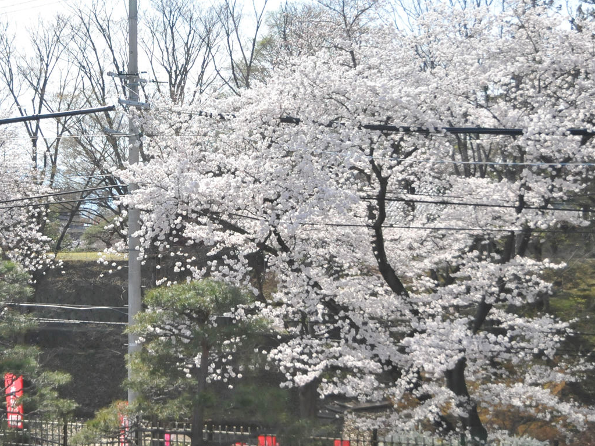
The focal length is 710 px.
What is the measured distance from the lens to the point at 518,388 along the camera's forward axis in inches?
447

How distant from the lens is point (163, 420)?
8920mm

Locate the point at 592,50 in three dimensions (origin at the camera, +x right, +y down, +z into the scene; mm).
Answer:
(4716, -2776, 12116)

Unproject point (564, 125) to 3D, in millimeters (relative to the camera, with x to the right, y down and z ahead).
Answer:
(3504, -1288, 9915)

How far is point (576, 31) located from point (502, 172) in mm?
2834

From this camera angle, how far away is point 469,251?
12194 millimetres

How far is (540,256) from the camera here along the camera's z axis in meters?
21.7

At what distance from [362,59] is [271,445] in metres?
9.45

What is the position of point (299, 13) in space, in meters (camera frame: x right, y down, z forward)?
(0.03, -6.58, 22.47)

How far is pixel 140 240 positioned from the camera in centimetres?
1138

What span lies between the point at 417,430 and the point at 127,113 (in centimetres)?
685

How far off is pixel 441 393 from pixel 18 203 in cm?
976

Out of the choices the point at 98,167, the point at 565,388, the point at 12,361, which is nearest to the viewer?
the point at 12,361

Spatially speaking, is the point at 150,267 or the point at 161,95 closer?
the point at 161,95

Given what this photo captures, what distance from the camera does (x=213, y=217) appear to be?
11.1 metres

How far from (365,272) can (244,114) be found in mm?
4688

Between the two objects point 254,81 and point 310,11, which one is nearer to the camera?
point 254,81

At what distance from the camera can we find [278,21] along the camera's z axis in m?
24.8

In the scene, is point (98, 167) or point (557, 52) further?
point (98, 167)

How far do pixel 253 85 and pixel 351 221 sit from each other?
2.73 m

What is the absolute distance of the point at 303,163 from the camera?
971cm

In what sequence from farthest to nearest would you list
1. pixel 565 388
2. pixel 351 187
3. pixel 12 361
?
pixel 565 388 → pixel 351 187 → pixel 12 361

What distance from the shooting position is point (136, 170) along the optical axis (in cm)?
1032
